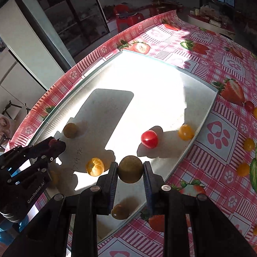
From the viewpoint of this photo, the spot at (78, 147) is 18.3 centimeters away.
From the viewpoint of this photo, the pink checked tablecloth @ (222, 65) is 20.7 centimeters away.
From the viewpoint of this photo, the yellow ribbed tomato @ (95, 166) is 14.3 centimeters away.
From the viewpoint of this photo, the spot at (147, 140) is 14.9 centimeters away.
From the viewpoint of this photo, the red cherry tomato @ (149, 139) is 14.9 centimeters away.
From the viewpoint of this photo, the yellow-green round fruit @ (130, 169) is 10.4 centimeters away.
